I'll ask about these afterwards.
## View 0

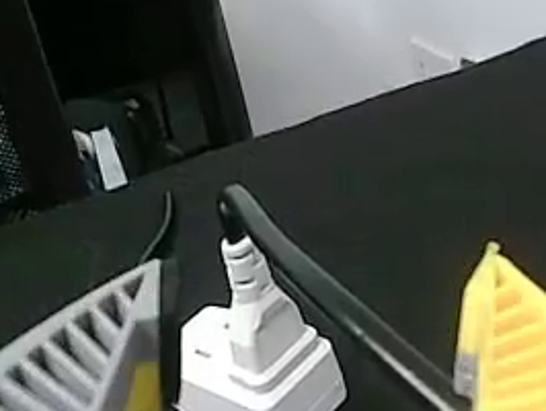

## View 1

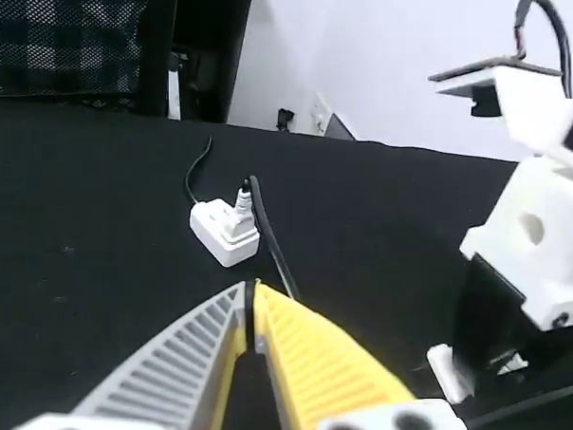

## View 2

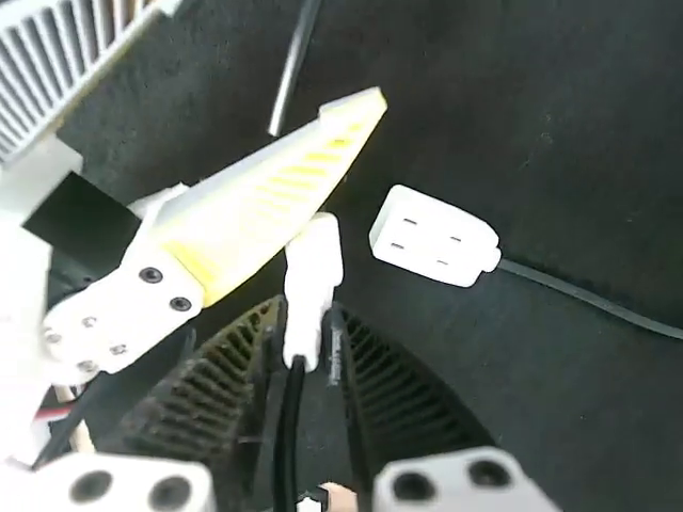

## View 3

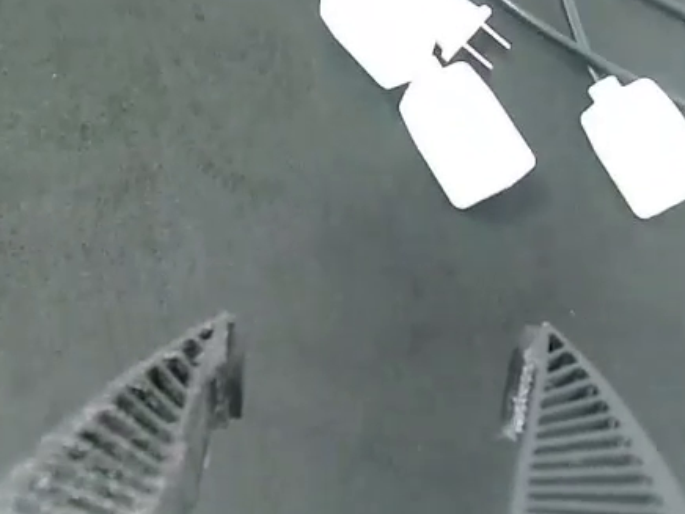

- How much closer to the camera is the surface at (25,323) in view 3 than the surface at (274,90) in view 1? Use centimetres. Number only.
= 133.4
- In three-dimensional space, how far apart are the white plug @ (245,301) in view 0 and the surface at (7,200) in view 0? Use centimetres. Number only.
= 41.6
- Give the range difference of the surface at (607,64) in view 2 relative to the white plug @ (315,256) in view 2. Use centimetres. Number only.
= 5.9
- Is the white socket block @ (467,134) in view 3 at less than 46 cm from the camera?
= Yes.
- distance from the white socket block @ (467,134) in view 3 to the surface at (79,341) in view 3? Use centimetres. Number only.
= 15.8
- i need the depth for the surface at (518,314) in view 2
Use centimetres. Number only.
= 23.2
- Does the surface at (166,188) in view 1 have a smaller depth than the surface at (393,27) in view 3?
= No.
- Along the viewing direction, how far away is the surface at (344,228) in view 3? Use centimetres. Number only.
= 26.2
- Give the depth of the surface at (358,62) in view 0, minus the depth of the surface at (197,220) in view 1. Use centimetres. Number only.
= 143.6
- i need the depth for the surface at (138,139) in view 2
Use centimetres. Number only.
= 21.0
